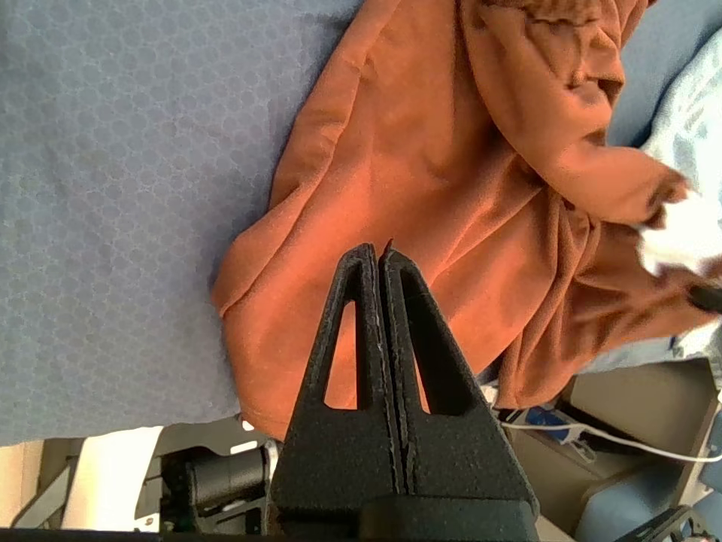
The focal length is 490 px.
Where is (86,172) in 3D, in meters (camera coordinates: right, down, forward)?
(-0.114, -0.040, 0.194)

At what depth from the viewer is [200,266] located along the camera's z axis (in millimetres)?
229

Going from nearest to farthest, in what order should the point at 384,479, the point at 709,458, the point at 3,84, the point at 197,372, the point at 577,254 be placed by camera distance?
1. the point at 384,479
2. the point at 3,84
3. the point at 197,372
4. the point at 577,254
5. the point at 709,458

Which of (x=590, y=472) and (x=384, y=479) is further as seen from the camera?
(x=590, y=472)

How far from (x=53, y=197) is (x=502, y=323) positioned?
0.939ft

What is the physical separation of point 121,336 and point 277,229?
90mm

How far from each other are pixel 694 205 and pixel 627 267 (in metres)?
0.064

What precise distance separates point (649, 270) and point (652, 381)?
981mm

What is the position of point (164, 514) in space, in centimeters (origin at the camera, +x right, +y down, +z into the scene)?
(-27.6, 34.1, 65.7)

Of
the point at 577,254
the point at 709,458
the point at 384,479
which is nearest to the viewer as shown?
the point at 384,479

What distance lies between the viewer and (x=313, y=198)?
0.235m

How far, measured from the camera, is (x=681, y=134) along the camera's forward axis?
442 millimetres

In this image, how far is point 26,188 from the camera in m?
0.185

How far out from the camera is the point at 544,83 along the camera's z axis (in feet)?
0.850

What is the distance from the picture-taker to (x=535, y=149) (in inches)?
11.13

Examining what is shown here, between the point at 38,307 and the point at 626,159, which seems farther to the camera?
the point at 626,159

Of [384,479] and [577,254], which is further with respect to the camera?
[577,254]

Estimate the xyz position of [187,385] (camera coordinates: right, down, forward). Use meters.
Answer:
(-0.094, 0.061, 0.255)

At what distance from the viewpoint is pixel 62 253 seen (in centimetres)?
19.8

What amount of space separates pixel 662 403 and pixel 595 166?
110.7 centimetres

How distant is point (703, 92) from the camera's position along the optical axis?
443mm

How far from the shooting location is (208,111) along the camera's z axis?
21.2cm
